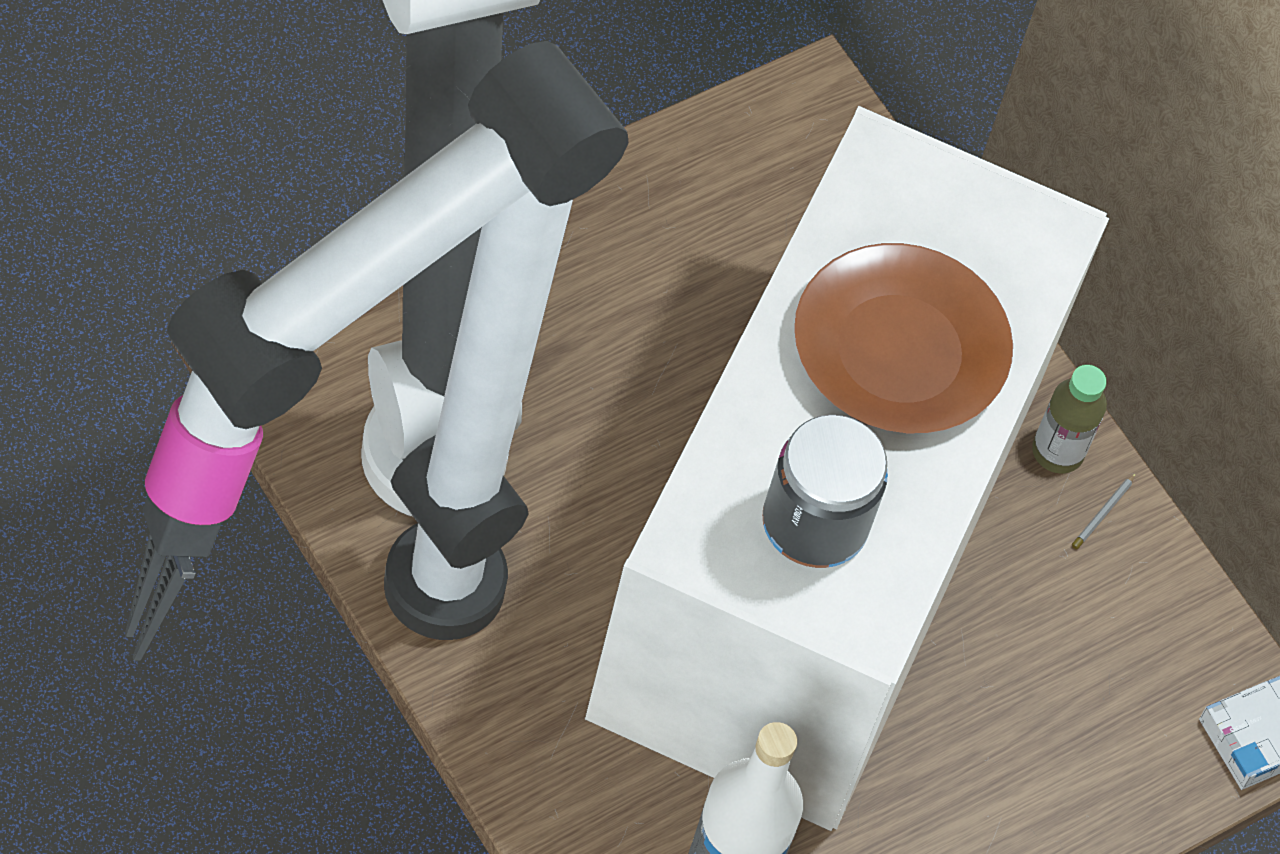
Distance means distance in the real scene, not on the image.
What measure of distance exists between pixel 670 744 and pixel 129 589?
3.099 feet

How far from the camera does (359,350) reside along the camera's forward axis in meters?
3.513

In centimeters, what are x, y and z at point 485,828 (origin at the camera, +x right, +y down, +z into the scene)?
(-12.9, 33.6, 330.0)

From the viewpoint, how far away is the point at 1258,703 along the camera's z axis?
134.49 inches

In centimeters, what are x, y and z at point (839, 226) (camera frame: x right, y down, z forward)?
(16.7, -16.8, 330.2)

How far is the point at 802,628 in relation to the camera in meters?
3.109

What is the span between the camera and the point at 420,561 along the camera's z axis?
3.329m

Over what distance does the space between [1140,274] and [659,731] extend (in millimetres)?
946

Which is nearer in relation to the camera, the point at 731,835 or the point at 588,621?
the point at 731,835

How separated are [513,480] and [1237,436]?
34.62 inches

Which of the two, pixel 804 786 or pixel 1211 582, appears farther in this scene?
pixel 1211 582

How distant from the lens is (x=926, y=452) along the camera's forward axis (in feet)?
10.508

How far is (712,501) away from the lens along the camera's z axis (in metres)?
3.156

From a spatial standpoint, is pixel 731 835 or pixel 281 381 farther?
pixel 731 835

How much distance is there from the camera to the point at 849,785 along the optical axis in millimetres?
3256

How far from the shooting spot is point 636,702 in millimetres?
3296

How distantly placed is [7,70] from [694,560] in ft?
5.082

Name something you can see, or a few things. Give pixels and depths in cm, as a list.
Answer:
- jar (825, 491): 305.0 cm
